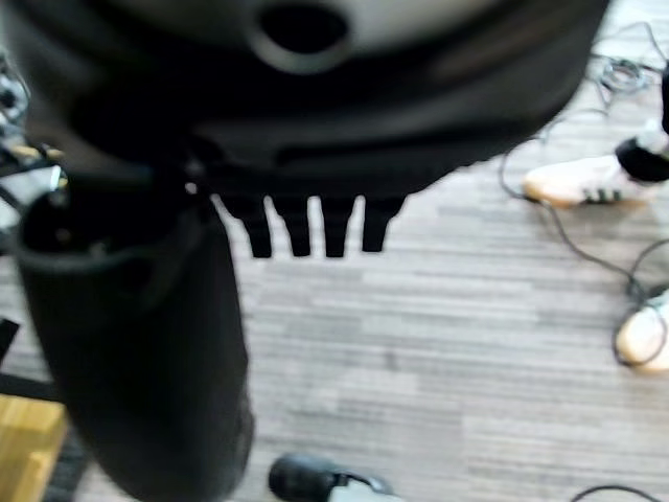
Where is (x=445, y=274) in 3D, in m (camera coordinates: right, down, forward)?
(0.241, 0.027, 0.672)

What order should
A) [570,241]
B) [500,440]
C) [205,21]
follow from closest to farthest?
[205,21] < [500,440] < [570,241]

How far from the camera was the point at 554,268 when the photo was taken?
25.80 inches

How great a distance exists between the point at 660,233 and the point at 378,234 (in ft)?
2.892

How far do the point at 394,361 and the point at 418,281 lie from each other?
0.580 feet

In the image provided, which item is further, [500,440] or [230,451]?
[500,440]

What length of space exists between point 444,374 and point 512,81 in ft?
1.968

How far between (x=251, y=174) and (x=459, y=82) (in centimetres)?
3.7

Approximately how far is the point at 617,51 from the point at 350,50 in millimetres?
1413

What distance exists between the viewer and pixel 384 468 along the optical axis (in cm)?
51.1

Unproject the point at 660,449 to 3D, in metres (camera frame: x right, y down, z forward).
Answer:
(0.518, 0.297, 0.483)

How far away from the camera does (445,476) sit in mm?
498

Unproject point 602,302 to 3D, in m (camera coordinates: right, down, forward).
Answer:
(0.522, 0.080, 0.608)

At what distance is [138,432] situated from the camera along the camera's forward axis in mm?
59

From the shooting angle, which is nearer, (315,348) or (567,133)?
(315,348)

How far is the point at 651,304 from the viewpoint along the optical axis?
58.9 cm

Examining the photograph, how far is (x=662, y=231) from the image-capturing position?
0.670m

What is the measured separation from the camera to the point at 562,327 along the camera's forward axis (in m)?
0.593

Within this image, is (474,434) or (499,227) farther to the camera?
(499,227)

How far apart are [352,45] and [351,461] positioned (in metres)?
0.597

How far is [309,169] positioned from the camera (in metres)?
0.059

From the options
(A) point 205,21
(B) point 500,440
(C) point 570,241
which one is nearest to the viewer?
(A) point 205,21

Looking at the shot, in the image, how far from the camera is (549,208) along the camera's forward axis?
0.727 meters
